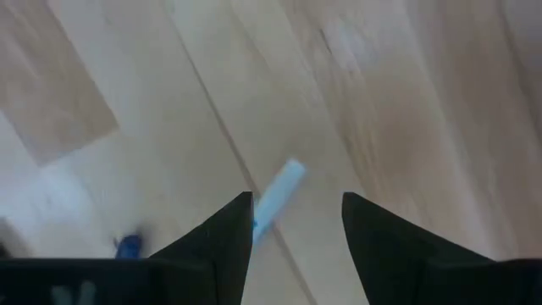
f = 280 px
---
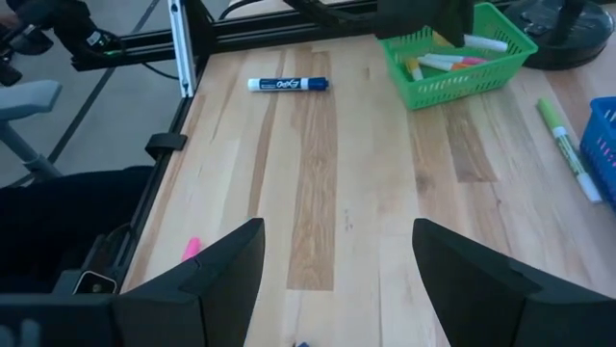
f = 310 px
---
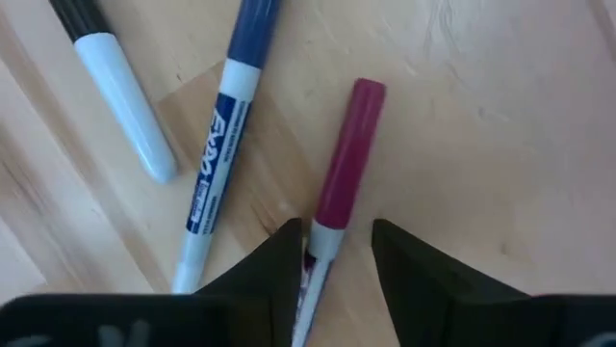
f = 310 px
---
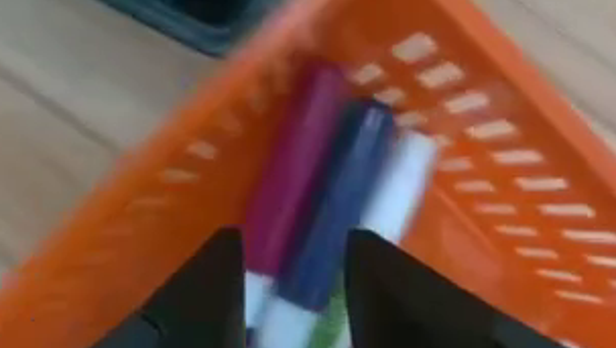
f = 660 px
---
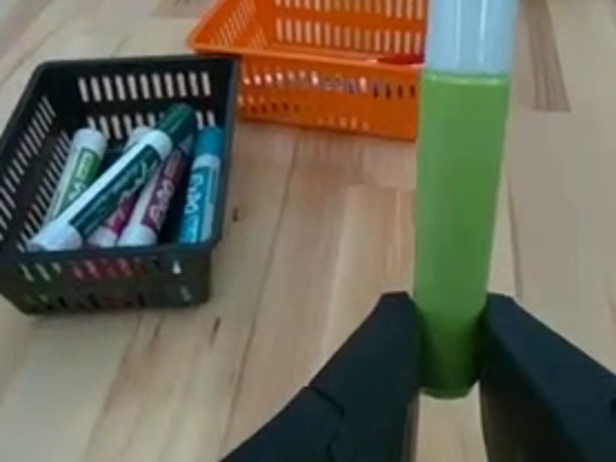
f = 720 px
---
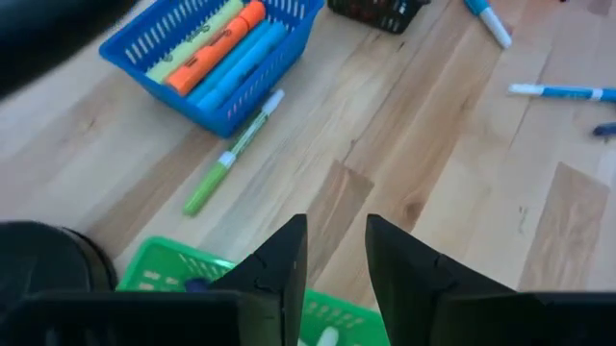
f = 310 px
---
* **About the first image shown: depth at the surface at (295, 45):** 12 cm
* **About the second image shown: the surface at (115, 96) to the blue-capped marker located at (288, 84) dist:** 184 cm
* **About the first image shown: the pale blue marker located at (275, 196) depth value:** 13 cm
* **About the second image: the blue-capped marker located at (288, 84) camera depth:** 45 cm
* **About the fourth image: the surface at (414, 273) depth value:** 9 cm
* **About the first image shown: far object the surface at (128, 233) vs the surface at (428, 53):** The surface at (128, 233)
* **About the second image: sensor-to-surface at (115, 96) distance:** 186 cm
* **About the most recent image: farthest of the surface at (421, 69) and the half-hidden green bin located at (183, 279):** The surface at (421, 69)
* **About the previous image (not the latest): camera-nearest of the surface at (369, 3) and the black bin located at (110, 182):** The black bin located at (110, 182)
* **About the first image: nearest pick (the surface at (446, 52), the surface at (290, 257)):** The surface at (446, 52)
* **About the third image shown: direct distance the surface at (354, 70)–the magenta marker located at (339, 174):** 3 cm
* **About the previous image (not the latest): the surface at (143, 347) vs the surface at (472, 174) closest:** The surface at (472, 174)
